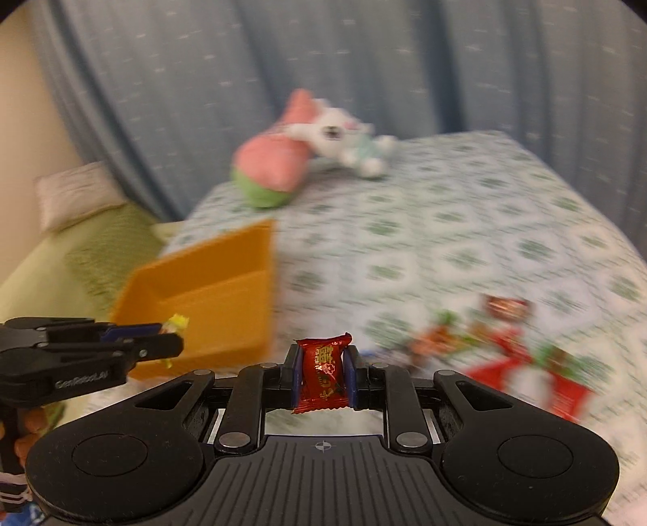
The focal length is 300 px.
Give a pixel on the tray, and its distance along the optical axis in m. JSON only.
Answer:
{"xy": [210, 291], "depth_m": 0.444}

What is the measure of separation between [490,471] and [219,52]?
1.04 m

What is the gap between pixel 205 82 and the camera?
77.4 centimetres

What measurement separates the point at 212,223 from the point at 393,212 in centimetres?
38.9

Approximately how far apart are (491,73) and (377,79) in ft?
0.97

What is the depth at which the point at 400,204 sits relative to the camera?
45.9 centimetres

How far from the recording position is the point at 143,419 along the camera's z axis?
0.06m

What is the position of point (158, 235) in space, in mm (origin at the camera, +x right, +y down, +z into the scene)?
(-738, -199, 1210)

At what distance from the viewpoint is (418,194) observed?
1.529ft

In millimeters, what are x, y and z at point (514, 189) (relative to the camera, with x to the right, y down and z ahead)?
(315, -148, 407)

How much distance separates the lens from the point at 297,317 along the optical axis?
358 millimetres

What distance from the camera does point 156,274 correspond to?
44.7cm

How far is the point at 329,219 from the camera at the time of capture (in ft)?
1.59

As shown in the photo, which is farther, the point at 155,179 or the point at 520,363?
the point at 155,179

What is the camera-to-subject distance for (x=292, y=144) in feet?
1.71

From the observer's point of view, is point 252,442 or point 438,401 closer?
point 252,442

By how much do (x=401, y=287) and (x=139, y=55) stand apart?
1213 mm

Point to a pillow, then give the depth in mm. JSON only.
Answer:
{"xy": [73, 190], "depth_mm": 975}

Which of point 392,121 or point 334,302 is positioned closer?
point 334,302

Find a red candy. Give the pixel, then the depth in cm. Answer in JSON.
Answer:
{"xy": [324, 374], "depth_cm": 12.1}
